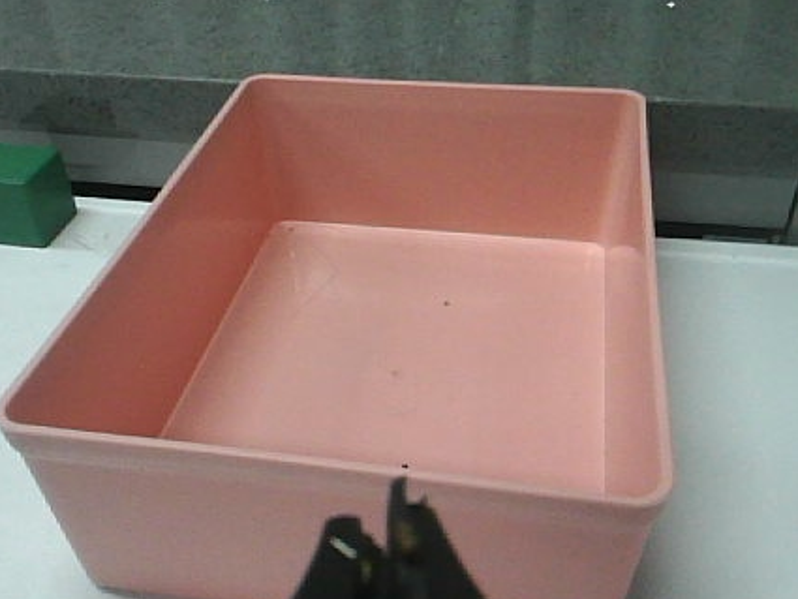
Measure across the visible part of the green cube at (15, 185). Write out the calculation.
True size ≈ 7.4 cm
Edges: (1, 142), (35, 246)
Size in the image = sqrt((35 - 1)^2 + (246 - 142)^2) = 109 px
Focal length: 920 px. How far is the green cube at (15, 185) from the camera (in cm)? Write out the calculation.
Distance from the camera = focal length * true size / size in the image = 920 * 7.4 / 109 = 62.5 cm
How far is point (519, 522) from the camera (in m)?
0.312
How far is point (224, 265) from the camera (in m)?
0.540
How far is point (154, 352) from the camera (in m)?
0.459
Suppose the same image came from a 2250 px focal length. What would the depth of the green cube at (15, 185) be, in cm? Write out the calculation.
Distance from the camera = focal length * true size / size in the image = 2250 * 7.4 / 109 = 152.8 cm
